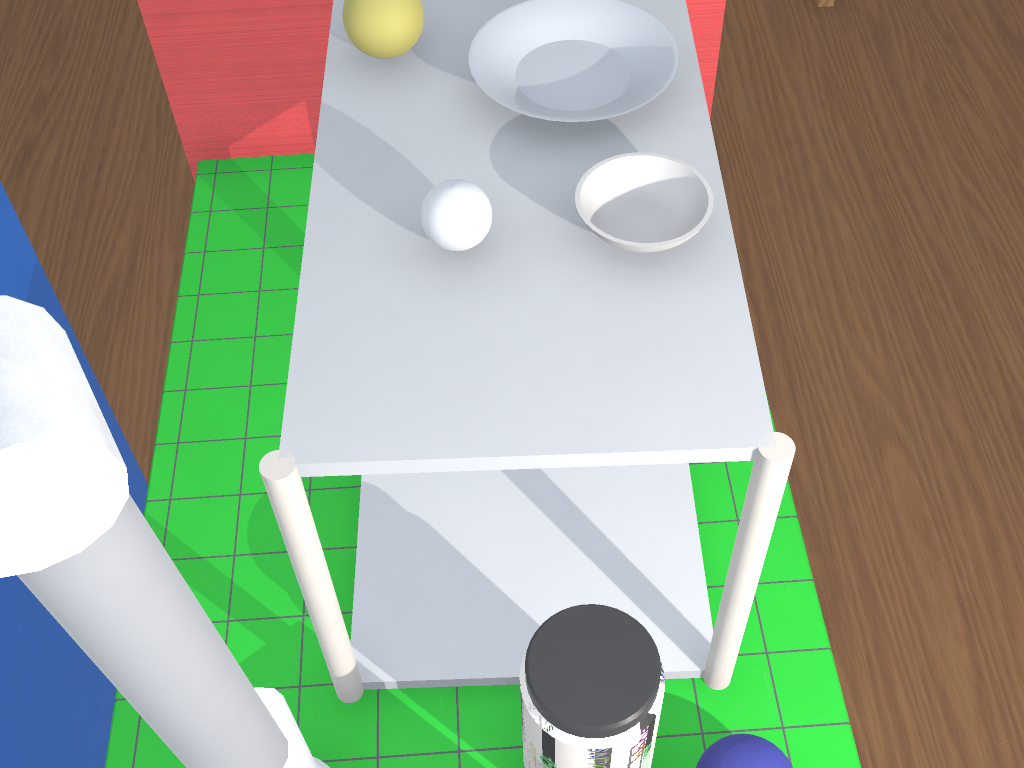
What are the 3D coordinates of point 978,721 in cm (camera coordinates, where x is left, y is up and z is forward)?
(-66.1, -47.8, 165.8)

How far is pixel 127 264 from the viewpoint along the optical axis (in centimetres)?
227.1

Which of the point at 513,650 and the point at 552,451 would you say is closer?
the point at 552,451

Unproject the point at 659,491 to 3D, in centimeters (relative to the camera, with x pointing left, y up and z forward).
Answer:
(-11.6, -8.5, 92.3)

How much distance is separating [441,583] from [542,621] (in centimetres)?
8.2

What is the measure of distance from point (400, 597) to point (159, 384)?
1.337 meters

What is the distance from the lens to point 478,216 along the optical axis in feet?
2.244

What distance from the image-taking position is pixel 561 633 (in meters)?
0.699

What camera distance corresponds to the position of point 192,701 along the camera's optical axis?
547 millimetres

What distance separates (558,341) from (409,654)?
299 millimetres

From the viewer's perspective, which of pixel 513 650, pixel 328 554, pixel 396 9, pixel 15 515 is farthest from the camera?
pixel 328 554

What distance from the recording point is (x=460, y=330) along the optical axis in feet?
2.203

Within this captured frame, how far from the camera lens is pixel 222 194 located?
3.839 feet

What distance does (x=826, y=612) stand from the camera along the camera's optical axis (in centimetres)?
177.0

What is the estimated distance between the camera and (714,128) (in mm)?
2477

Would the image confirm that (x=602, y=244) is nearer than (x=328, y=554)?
Yes

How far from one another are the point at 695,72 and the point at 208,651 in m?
0.512
